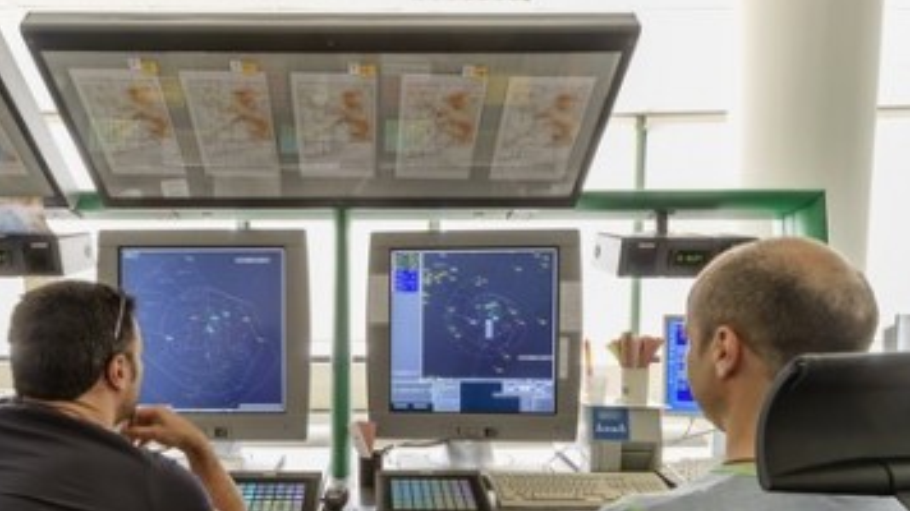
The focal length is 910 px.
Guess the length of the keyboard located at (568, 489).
0.4 m.
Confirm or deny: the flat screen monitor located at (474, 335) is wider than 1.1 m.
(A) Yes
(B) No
(B)
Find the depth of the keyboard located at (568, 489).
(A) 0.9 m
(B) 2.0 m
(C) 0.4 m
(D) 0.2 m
(B)
